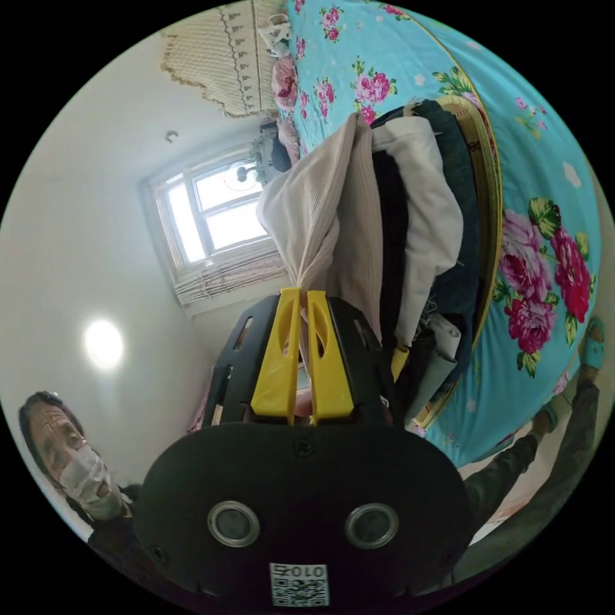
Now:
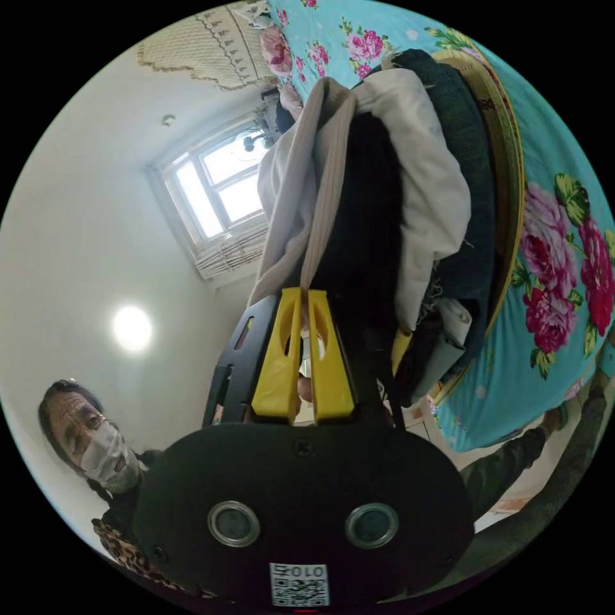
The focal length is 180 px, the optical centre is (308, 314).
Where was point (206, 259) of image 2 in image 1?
[185, 284]
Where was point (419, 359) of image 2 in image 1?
[414, 376]
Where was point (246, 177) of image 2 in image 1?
[235, 206]
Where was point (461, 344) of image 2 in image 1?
[452, 357]
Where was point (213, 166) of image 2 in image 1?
[204, 191]
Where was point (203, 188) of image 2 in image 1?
[192, 212]
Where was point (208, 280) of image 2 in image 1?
[185, 306]
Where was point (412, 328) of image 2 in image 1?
[409, 345]
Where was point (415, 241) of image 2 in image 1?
[418, 260]
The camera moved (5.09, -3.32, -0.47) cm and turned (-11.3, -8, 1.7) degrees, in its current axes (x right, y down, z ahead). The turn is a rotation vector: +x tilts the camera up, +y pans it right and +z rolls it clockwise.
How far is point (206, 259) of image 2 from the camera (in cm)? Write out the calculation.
In image 1: (185, 284)
Lens distortion: too large to triangulate
Estimated depth ≈ 297.1 cm
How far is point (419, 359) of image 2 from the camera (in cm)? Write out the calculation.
In image 1: (414, 376)
Lens distortion: too large to triangulate
Estimated depth ≈ 33.6 cm
